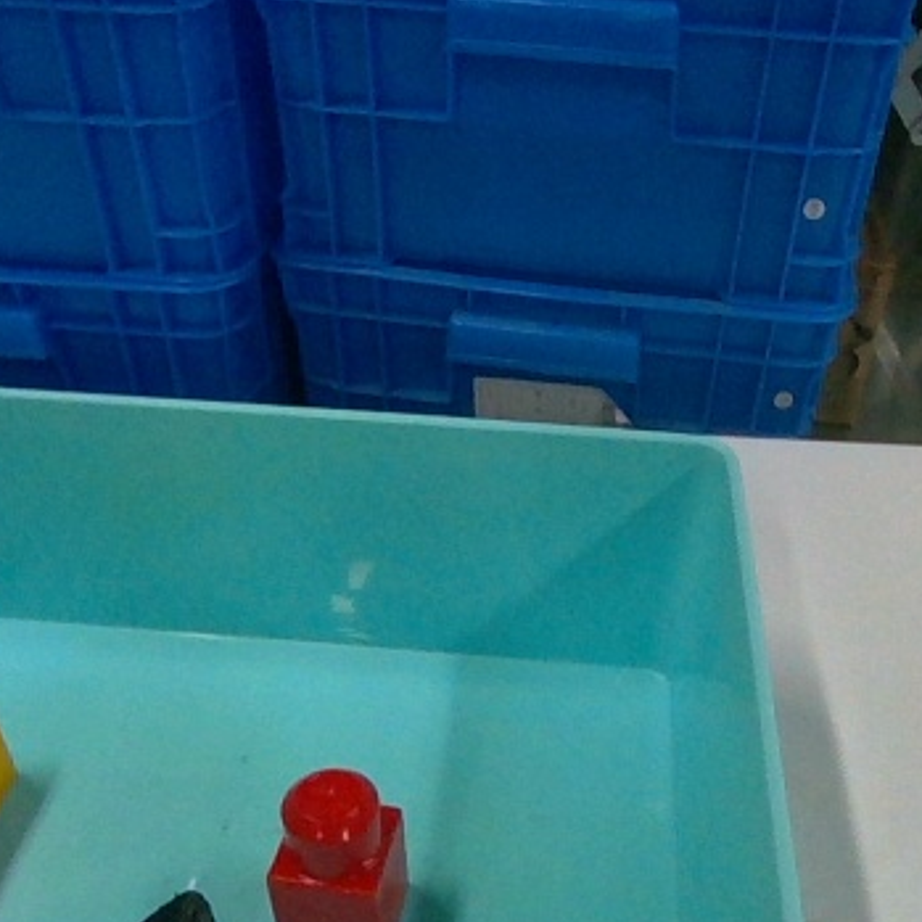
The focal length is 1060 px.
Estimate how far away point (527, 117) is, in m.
0.511
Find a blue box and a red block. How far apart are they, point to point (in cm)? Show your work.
Blue box: at (558, 114), depth: about 50.7 cm
Red block: at (342, 870), depth: about 28.0 cm
Difference across the image: about 31.2 cm
Depth difference = 50.7 - 28.0 = 22.7 cm
Distance = sqrt(difference across the image^2 + depth difference^2) = sqrt(31.2^2 + 22.7^2) = 38.6 cm
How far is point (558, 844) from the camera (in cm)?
34.4
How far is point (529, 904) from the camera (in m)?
0.327
